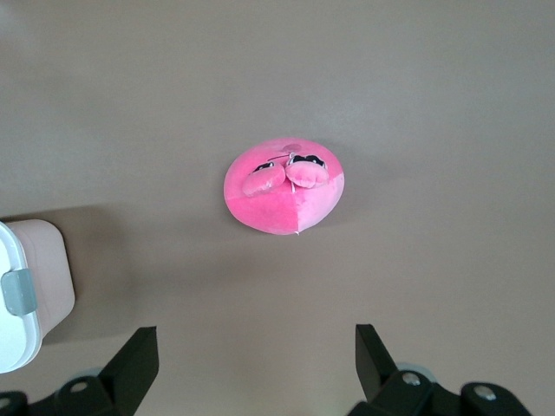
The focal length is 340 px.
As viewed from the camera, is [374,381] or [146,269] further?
[146,269]

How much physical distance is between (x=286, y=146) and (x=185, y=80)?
24.9cm

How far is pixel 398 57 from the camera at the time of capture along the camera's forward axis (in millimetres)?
568

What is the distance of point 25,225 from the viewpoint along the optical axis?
54.6 centimetres

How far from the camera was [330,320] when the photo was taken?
637mm

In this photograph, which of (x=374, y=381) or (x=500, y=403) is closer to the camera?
(x=500, y=403)

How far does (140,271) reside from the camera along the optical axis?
2.066 ft

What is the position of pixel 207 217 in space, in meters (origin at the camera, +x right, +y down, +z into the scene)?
(-0.131, 0.016, 0.614)

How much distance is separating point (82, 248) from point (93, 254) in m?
0.022

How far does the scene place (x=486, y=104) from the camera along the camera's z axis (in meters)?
0.576

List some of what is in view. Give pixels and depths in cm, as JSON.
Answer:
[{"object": "toy", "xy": [284, 195], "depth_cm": 44.8}]

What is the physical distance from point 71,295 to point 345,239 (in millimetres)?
513

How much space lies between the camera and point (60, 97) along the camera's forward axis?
58.8 cm

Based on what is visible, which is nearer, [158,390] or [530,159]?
[530,159]

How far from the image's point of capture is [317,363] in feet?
2.131

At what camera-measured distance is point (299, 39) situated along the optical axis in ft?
1.861

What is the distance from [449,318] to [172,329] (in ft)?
1.740

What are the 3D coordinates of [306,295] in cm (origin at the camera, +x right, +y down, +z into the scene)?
(5.1, 16.3, 63.1)
